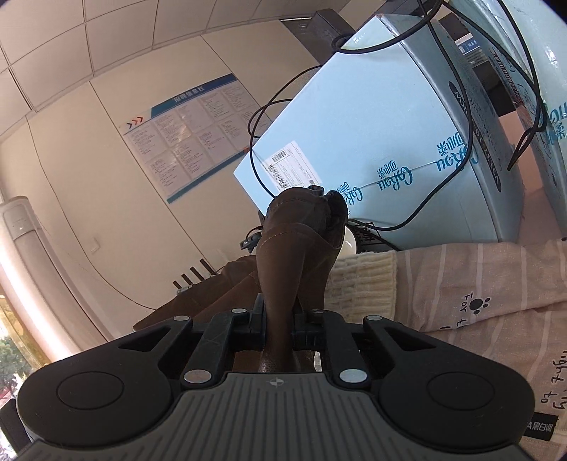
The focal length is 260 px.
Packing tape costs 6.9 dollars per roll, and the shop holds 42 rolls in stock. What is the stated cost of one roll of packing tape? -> 6.9 dollars
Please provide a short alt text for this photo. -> A black gripper is in front of crumpled brown material, with light blue boxes and dark cables in a tilted room.
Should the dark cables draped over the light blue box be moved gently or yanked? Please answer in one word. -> Gently
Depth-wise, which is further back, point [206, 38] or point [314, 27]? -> point [206, 38]
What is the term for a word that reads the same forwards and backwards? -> Such a word is called a palindrome.
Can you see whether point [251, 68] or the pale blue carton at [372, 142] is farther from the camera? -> point [251, 68]
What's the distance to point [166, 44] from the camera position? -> approximately 1.87 m
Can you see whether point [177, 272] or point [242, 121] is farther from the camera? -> point [242, 121]
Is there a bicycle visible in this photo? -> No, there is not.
